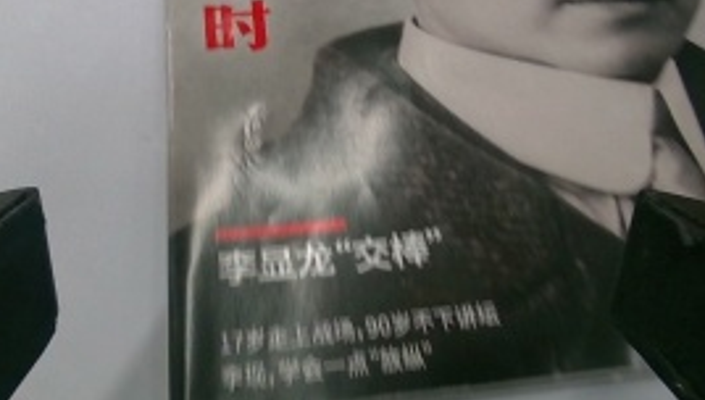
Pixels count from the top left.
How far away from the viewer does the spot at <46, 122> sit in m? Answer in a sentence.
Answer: The spot at <46, 122> sits 0.144 meters from the camera.
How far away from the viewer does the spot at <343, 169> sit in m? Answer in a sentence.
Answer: The spot at <343, 169> sits 0.142 meters from the camera.
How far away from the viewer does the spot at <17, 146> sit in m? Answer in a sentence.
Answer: The spot at <17, 146> sits 0.140 meters from the camera.
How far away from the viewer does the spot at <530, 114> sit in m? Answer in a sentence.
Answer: The spot at <530, 114> sits 0.152 meters from the camera.
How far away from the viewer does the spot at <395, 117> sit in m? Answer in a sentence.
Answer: The spot at <395, 117> sits 0.150 meters from the camera.
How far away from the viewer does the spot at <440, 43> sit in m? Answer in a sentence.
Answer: The spot at <440, 43> sits 0.161 meters from the camera.
